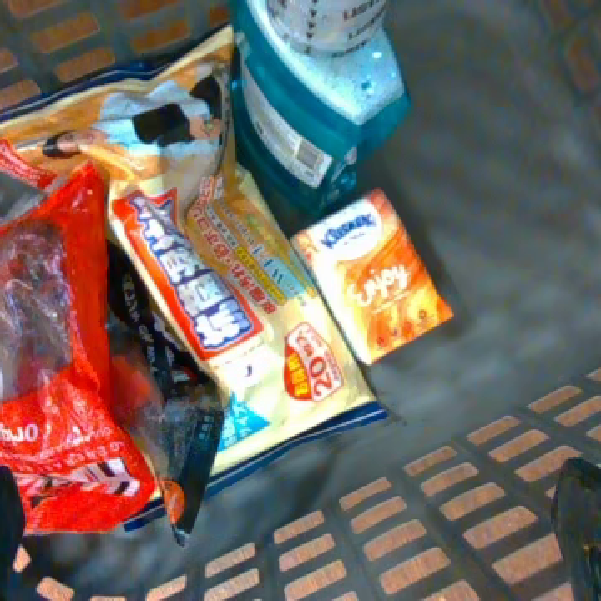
Q1. To make the red snack packet seen at column 25, row 282 bump the yellow wet-wipe pack by a sideways shove, should the shove go leftward or rightward, as the camera sees it?
A1. rightward

Q2. If you're looking at the yellow wet-wipe pack in the image and want to look at the red snack packet seen at column 25, row 282 next, which way do you shift your gaze, left or right?
A2. left

Q3. Dragging both straight at the camera, does the teal bottle seen at column 321, row 101 reach it before the yellow wet-wipe pack?
A3. yes

Q4. To bring the camera into contact with one of the orange packet seen at column 354, row 249 or the teal bottle seen at column 321, row 101, which needs less travel?
A4. the teal bottle

